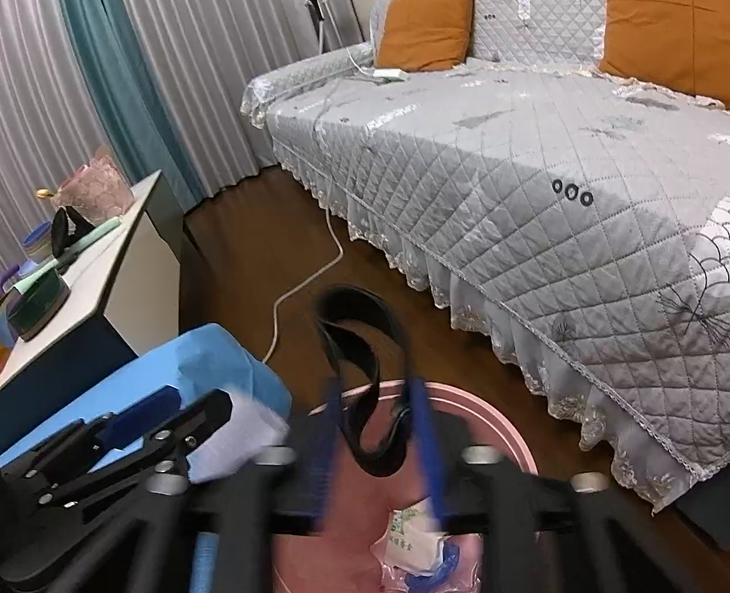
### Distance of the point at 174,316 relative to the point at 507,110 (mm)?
around 787 millimeters

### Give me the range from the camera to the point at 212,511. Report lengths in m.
around 0.064 meters

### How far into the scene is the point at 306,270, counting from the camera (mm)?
around 1093 millimeters

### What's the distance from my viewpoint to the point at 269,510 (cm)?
around 6.2 centimeters

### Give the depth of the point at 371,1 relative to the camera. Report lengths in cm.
around 159.5 centimeters

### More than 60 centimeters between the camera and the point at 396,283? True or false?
true

